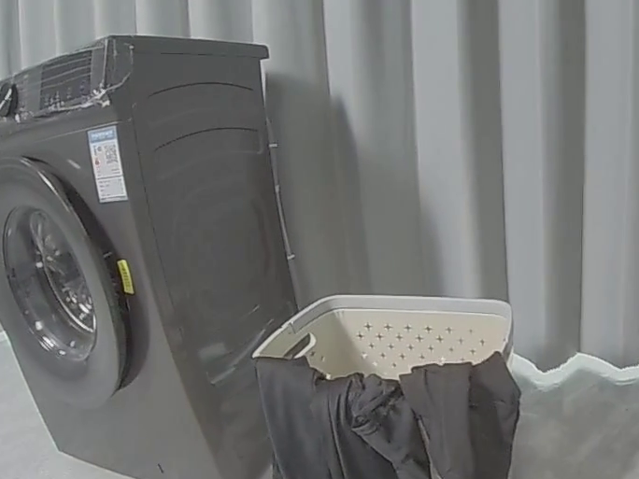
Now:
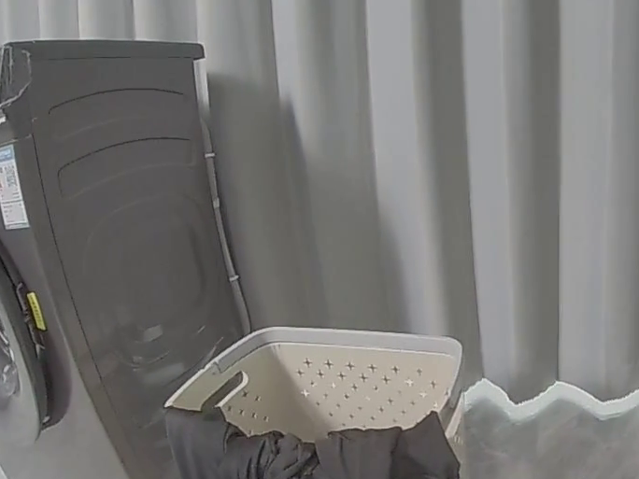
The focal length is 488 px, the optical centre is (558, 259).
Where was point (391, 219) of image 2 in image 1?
[432, 206]
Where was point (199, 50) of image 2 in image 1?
[264, 50]
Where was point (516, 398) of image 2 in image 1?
[543, 367]
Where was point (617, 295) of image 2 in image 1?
[633, 273]
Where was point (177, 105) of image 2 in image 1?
[246, 98]
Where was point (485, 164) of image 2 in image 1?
[518, 157]
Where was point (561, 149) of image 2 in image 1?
[585, 144]
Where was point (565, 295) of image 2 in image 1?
[587, 274]
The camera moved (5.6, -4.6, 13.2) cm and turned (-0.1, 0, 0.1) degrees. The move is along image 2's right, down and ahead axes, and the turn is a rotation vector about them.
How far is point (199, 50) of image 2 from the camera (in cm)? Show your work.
In image 1: (264, 50)
Lens distortion: too large to triangulate
Depth by eye ≈ 72.8 cm
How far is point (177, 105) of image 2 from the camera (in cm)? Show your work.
In image 1: (246, 98)
Lens distortion: too large to triangulate
Depth by eye ≈ 69.0 cm
